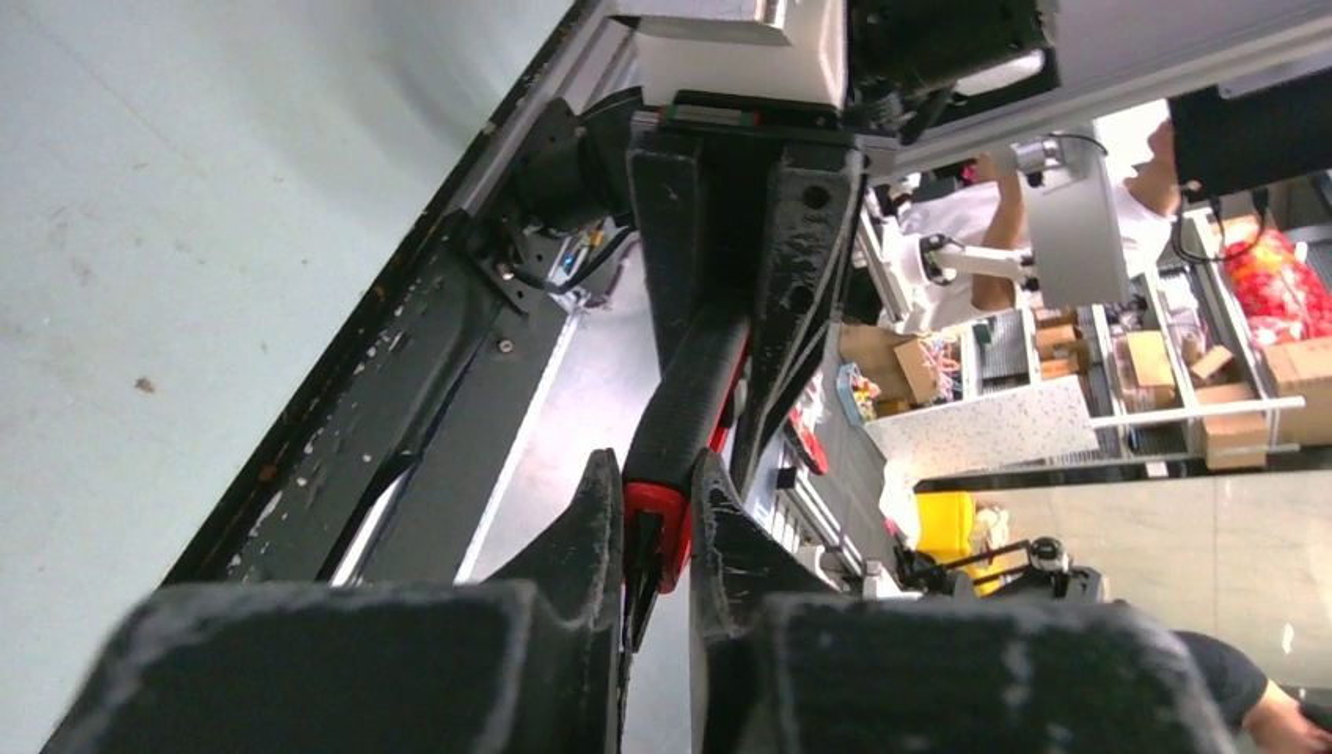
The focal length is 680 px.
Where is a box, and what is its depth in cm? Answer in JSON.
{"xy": [1296, 360], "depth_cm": 349.2}
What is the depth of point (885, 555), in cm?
400.4
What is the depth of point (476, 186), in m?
0.481
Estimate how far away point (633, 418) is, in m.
0.602
